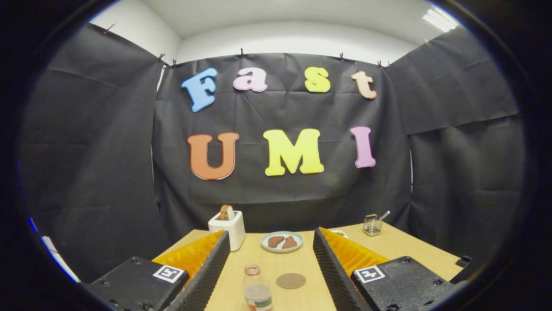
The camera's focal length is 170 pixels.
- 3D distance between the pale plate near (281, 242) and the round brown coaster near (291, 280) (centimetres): 29.2
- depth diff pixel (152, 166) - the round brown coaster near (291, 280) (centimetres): 50.7
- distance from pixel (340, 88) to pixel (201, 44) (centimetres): 127.1
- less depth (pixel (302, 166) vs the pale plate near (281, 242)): pale plate near (281, 242)
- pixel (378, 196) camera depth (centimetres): 97.7
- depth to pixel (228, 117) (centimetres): 101.8
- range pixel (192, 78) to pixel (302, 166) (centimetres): 104.6
